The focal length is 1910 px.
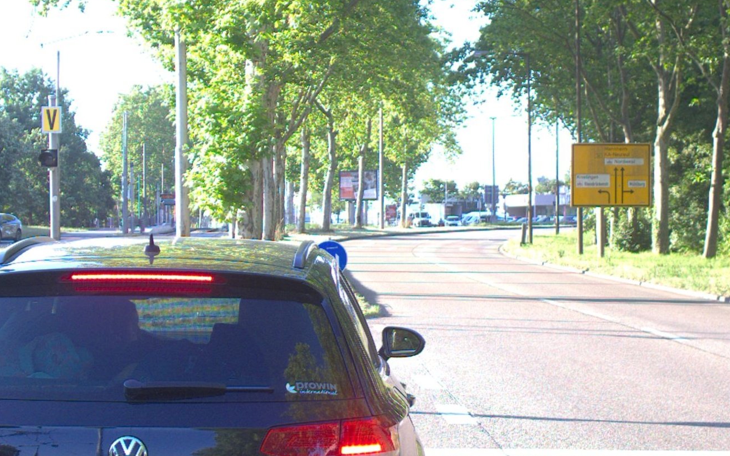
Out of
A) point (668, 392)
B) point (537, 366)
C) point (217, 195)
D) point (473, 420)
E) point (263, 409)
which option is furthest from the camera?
point (217, 195)

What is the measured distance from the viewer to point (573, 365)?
20201 millimetres

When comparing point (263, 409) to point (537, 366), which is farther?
point (537, 366)

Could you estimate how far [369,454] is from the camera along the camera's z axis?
5.57 metres

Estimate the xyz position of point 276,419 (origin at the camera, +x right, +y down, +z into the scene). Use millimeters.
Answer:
(-251, 541, 5420)

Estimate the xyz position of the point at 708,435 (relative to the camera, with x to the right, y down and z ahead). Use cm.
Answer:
(248, 149, 1387)

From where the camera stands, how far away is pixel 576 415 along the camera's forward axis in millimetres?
15103

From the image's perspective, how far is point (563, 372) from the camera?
19396 mm

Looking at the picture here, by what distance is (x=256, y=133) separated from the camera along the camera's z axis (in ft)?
138

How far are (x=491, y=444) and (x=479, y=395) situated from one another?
3793 mm

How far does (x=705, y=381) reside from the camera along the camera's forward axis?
61.8 feet

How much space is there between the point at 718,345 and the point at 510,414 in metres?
9.88

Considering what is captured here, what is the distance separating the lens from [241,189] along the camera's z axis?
41.2m

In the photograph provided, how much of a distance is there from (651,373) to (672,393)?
2.15 m

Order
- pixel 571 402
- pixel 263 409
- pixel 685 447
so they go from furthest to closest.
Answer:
pixel 571 402, pixel 685 447, pixel 263 409

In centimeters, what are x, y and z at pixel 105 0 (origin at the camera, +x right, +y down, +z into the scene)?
(-863, -751, 6339)

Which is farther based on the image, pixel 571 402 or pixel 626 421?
pixel 571 402

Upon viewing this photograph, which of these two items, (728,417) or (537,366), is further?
(537,366)

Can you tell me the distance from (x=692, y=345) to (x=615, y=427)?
10394 mm

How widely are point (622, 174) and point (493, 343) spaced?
45.0m

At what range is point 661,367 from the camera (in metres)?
20.3

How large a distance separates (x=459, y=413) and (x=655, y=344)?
32.1 feet

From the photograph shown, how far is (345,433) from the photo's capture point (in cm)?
547
